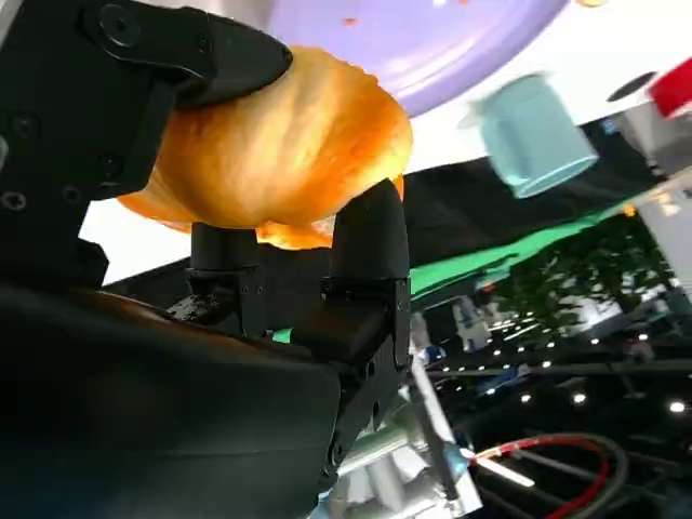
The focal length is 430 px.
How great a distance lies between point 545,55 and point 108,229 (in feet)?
1.351

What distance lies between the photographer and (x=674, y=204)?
2028mm

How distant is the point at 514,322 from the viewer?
4765 mm

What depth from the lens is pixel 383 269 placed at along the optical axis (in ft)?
0.377

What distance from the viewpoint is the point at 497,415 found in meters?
4.951

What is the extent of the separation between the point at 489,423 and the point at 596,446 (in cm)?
117.3

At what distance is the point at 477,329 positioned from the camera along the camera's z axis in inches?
202.70

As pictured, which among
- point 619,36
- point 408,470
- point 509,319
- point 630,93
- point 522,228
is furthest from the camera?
point 509,319

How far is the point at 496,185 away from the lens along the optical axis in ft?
3.025

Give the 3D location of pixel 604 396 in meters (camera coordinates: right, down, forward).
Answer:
(2.785, 1.433, 4.523)

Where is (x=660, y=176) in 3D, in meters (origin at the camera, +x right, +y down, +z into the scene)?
(0.750, -0.208, 1.003)

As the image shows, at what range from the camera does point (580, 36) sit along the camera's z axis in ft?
1.195

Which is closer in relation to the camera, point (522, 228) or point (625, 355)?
point (522, 228)

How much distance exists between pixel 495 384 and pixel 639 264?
6.581 ft

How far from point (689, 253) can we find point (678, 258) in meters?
0.087

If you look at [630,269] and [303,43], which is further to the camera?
[630,269]

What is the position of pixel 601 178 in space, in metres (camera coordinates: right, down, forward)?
(0.587, -0.195, 0.967)

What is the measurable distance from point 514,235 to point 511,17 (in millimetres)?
691

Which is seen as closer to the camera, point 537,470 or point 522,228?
point 522,228

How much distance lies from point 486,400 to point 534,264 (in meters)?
1.747

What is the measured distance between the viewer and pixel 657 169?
3.300ft

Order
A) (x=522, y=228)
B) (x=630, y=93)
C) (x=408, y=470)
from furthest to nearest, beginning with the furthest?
(x=408, y=470), (x=522, y=228), (x=630, y=93)

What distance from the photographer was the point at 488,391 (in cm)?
501.4
